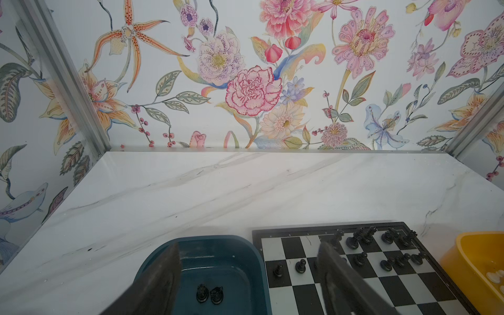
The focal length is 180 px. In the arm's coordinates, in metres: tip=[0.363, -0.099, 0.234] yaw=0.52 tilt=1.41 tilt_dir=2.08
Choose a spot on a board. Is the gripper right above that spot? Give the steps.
Board: pixel (419, 289)
Where the gripper would land: below the picture
Error right in the picture ≈ 0.281 m
Error up in the picture ≈ 0.057 m
Picture right, in the arm's axes = (cos(yaw), sin(yaw)) = (cos(0.52), sin(0.52)) = (0.868, 0.497)
Picture up, in the arm's axes = (-sin(yaw), cos(yaw)) = (-0.497, 0.868)
Move = error right × picture right + error up × picture up = 0.281 × (0.868, 0.497) + 0.057 × (-0.497, 0.868) = (0.216, 0.189) m
Target = tip + move = (0.363, -0.099) + (0.216, 0.189) = (0.579, 0.090) m
Length of the move = √(0.216² + 0.189²) = 0.287 m
Lined up (within 0.02 m)? 0.287 ≥ 0.02, so no
